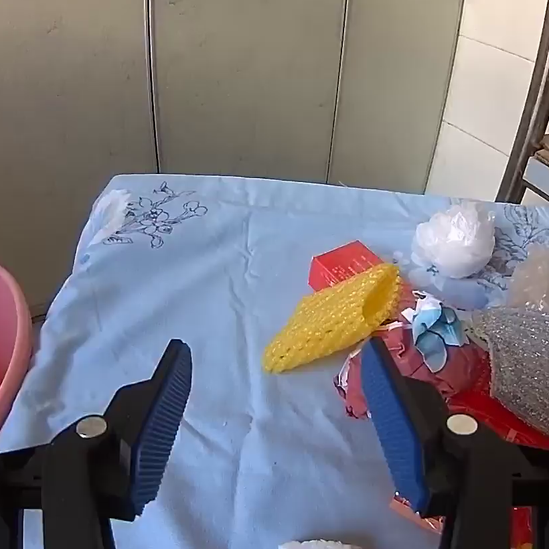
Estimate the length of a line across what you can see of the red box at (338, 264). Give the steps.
Actual span ~ 4.8 cm
Edges: (308, 277), (371, 251)
Span in the image = sqrt((371 - 308)**2 + (277 - 251)**2) = 68 px
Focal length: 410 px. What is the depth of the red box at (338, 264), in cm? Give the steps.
Distance from the camera = focal length * actual span / span in the image = 410 * 4.8 / 68 = 28.9 cm
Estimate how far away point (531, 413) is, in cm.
14.3
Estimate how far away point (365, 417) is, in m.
0.208
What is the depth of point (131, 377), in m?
0.217
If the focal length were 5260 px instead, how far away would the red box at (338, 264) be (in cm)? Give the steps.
Distance from the camera = focal length * actual span / span in the image = 5260 * 4.8 / 68 = 371.3 cm
